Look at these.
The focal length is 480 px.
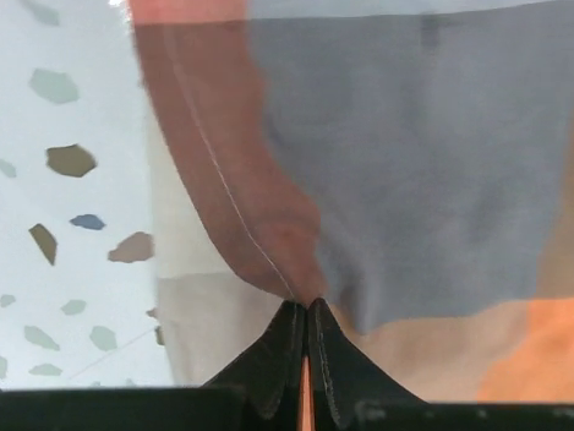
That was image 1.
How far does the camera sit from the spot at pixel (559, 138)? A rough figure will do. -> about 0.16 meters
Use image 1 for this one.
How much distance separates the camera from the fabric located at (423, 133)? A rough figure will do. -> about 0.16 meters
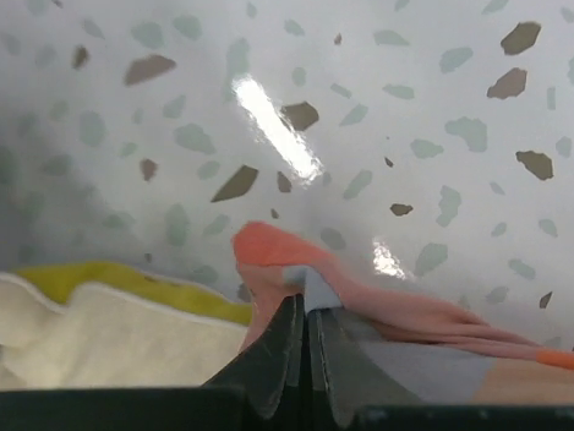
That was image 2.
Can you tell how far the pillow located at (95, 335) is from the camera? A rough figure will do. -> about 0.19 meters
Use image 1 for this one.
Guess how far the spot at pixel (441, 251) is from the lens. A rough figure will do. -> about 0.17 meters
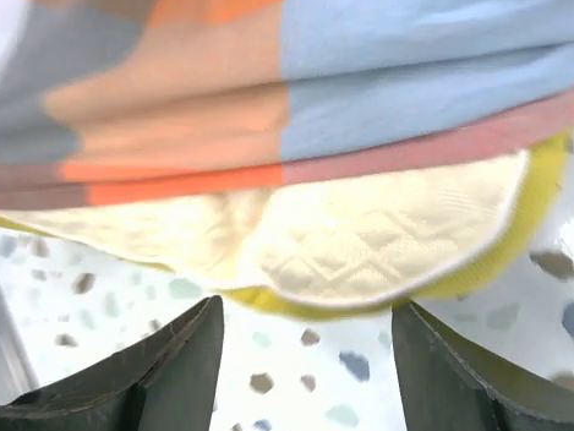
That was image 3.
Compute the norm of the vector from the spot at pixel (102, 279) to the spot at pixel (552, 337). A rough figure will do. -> about 0.29 meters
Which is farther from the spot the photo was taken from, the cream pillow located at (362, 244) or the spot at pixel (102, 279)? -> the spot at pixel (102, 279)
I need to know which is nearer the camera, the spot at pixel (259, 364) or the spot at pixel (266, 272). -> the spot at pixel (266, 272)
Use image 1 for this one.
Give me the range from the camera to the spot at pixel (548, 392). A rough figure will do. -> about 0.22 meters
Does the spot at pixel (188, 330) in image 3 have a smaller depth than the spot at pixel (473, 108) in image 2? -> yes
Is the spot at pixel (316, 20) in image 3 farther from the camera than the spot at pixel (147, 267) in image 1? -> no
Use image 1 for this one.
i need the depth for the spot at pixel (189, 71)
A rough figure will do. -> about 0.15 meters
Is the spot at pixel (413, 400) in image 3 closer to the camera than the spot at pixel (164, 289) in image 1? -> yes
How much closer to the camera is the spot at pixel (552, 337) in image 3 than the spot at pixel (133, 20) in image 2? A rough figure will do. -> 0.05 meters
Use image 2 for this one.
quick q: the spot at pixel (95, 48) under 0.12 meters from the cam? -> no
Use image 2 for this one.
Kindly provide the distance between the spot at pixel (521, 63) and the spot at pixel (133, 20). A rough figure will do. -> about 0.19 meters
